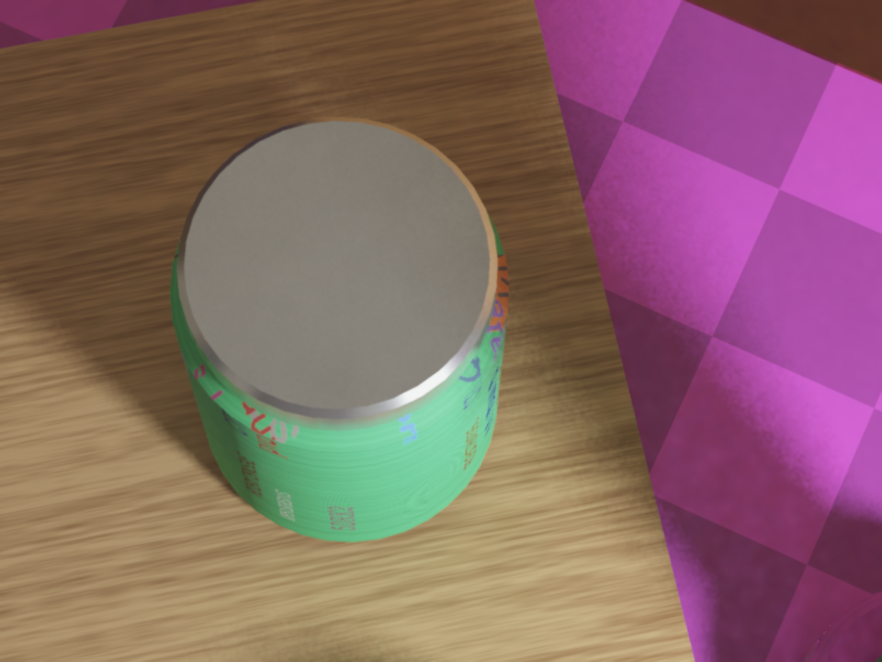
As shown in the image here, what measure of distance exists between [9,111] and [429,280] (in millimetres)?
208

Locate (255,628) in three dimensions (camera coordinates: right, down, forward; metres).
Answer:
(-0.054, 0.087, 0.710)

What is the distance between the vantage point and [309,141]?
0.622 metres

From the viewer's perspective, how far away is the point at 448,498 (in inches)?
27.90

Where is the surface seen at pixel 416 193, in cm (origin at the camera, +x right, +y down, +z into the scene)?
(-0.6, -3.5, 61.8)

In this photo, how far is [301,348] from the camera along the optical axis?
23.81 inches

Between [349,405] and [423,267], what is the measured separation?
0.041 metres

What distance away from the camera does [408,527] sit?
71.0 cm

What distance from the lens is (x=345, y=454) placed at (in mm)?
620

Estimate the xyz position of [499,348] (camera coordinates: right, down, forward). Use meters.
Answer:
(0.015, 0.005, 0.633)

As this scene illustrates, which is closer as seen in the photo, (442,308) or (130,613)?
(442,308)

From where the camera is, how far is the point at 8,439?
727 mm

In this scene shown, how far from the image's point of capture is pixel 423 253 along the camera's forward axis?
2.011 feet

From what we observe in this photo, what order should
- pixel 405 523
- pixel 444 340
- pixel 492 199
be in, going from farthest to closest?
pixel 492 199
pixel 405 523
pixel 444 340

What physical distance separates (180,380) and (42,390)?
0.137 ft

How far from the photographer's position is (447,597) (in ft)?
2.340

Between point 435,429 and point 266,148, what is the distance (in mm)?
85

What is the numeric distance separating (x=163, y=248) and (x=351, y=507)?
0.398 ft

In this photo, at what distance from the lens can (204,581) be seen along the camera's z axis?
71.4 centimetres

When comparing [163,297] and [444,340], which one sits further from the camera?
[163,297]

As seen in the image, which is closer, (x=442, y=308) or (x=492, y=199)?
(x=442, y=308)

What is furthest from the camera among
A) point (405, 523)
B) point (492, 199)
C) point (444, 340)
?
point (492, 199)

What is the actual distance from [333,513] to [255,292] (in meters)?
0.095
